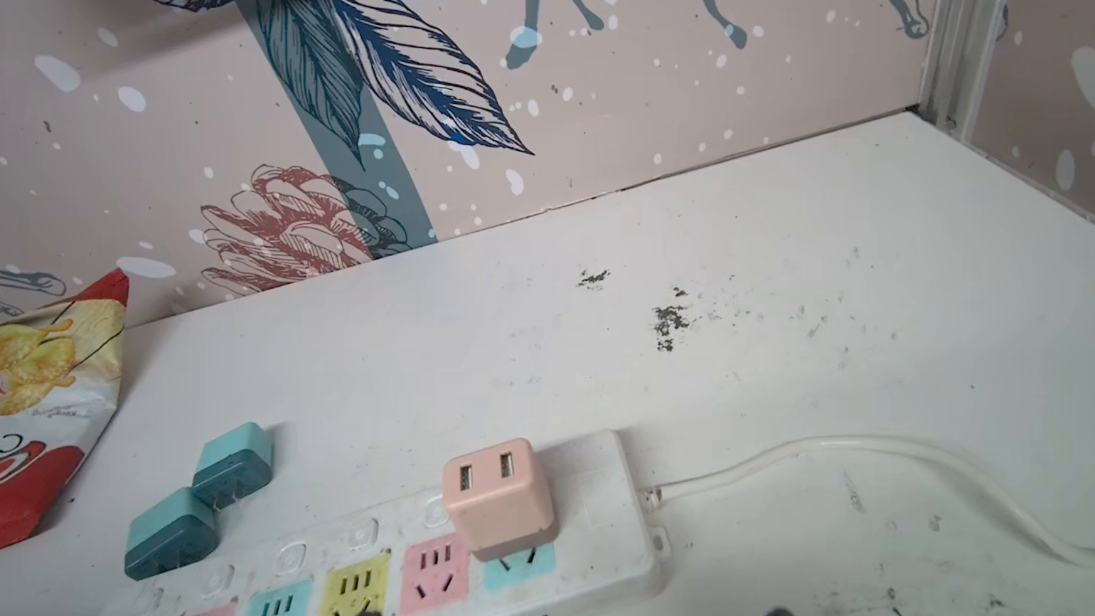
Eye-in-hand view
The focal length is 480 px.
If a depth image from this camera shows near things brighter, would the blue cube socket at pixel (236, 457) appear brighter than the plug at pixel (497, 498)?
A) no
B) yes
A
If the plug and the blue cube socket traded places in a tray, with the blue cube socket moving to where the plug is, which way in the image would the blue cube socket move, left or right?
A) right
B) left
A
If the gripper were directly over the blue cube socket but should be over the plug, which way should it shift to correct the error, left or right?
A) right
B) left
A
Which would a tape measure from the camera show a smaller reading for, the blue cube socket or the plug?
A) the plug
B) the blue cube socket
A
